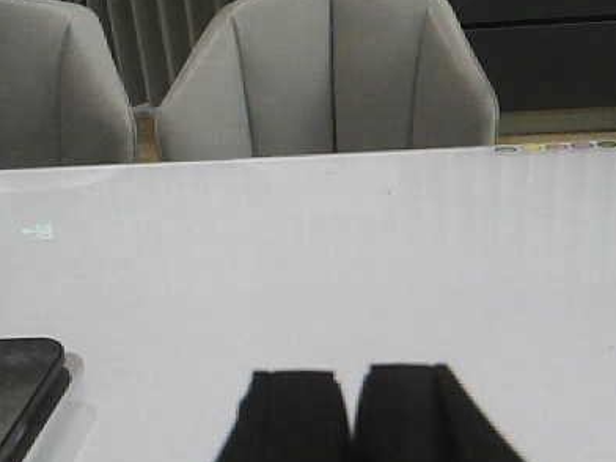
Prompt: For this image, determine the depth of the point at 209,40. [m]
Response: 1.132 meters

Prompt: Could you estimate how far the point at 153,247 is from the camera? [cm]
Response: 68.3 centimeters

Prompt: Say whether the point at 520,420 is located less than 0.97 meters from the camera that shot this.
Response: Yes

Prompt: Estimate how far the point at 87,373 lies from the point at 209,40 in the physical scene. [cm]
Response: 73.2 centimeters

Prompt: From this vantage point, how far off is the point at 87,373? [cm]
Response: 50.0 centimeters

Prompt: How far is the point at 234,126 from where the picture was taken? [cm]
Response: 114.5 centimeters

